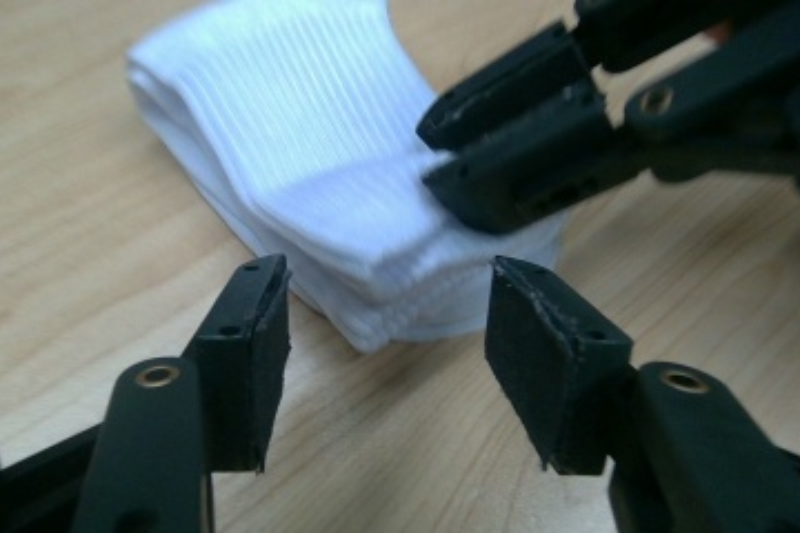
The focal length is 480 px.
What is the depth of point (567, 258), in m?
0.148
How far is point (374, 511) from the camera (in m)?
0.108
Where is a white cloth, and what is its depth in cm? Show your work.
Location: (285, 94)
Opposite edges: (242, 240), (430, 87)
Apparent size = √((430 - 242)² + (240 - 87)²) = 242 px
True size ≈ 7.3 cm
Distance from the camera = focal length × true size / apparent size = 480 × 7.3 / 242 = 14.5 cm
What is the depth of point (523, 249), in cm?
11.5
